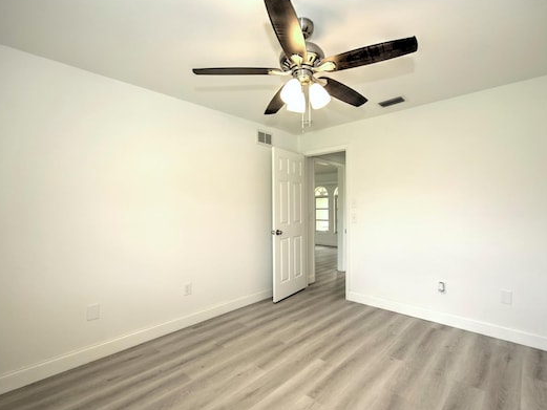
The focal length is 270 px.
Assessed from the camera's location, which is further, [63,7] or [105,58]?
[105,58]

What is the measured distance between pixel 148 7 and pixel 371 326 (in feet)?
10.7

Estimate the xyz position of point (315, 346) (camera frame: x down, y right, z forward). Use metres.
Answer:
(1.31, 0.40, 2.46)

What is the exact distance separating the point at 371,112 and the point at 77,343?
12.2ft

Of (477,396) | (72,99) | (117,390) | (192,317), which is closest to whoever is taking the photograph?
(477,396)

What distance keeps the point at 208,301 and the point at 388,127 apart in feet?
9.95

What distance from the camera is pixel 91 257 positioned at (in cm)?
245

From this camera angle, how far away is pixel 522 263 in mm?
2326

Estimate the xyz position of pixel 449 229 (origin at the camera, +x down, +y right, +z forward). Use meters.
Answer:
(0.26, 1.93, 2.78)

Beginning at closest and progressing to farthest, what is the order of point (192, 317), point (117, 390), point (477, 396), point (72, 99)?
point (477, 396) → point (117, 390) → point (72, 99) → point (192, 317)

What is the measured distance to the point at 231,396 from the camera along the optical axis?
1864 millimetres

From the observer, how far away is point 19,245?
2154mm

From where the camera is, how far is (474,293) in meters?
2.60

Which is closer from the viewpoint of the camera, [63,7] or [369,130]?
[63,7]

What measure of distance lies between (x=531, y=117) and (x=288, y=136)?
2858 mm

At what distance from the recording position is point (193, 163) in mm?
3120

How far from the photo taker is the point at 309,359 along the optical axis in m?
2.26

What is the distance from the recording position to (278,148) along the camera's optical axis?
377 centimetres

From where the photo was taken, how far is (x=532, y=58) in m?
1.97

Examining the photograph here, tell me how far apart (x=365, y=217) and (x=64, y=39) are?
332 cm

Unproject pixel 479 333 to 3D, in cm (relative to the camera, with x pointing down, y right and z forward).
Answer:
(130, 207, 253)

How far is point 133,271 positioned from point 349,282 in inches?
102

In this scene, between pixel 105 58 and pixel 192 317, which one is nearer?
pixel 105 58
